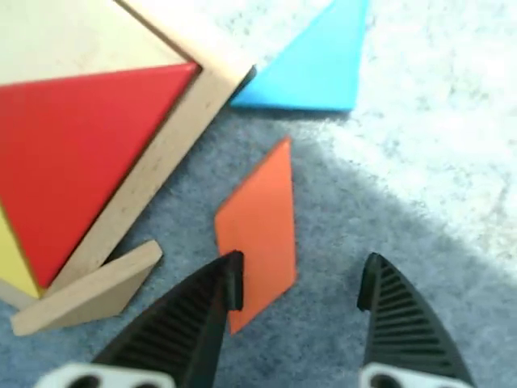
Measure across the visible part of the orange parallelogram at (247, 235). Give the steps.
Real size: about 2.6 cm
Edge pixels: (215, 237), (294, 234)
Apparent size = sqrt((294 - 215)^2 + (237 - 234)^2) = 79 px
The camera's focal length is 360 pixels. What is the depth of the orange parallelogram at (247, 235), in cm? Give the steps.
Depth = focal length * real size / apparent size = 360 * 2.6 / 79 = 11.8 cm
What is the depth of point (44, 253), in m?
0.121
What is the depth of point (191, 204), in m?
0.123
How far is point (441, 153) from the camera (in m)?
0.115
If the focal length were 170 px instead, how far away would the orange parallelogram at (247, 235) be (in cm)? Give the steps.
Depth = focal length * real size / apparent size = 170 * 2.6 / 79 = 5.6 cm
